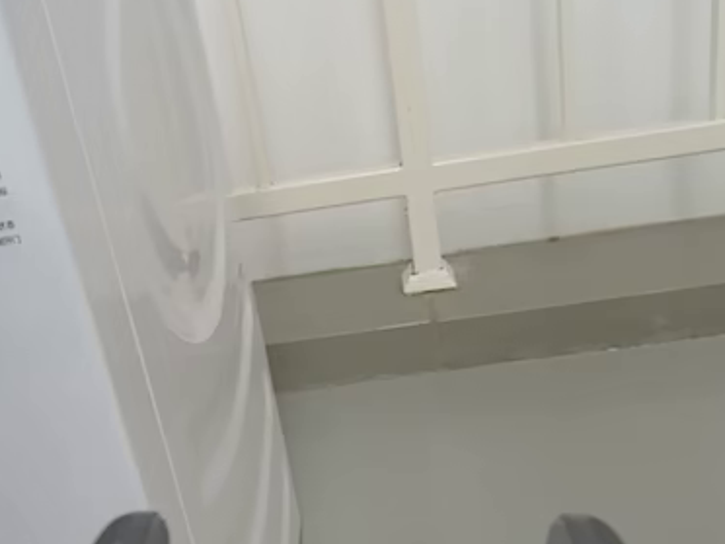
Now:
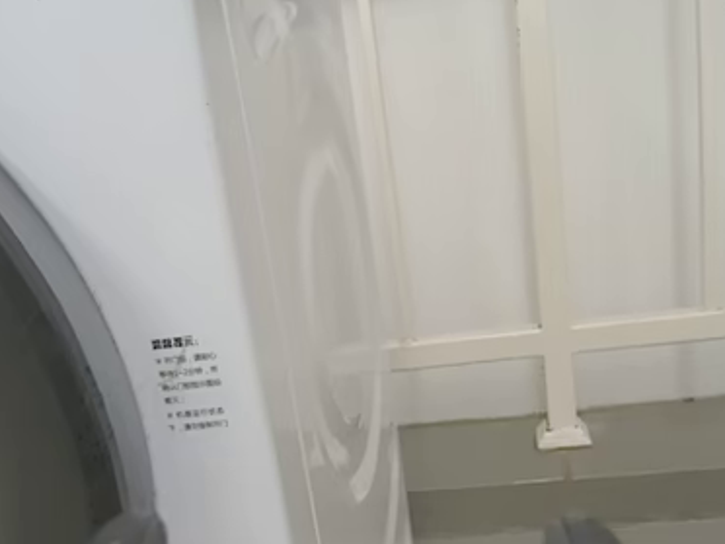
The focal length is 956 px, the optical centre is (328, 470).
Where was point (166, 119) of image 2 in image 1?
out of view
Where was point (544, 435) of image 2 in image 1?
[409, 279]
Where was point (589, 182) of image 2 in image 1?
[445, 8]
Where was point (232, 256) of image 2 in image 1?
[4, 39]
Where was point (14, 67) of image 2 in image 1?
out of view
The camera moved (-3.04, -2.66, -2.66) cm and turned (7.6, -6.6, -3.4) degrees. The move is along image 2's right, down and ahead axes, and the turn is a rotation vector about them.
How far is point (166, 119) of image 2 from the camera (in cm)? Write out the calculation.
In image 1: out of view, so can't triangulate
Estimated depth ≈ 40.6 cm
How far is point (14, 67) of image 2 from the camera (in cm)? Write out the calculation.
In image 1: out of view, so can't triangulate
Estimated depth ≈ 40.7 cm
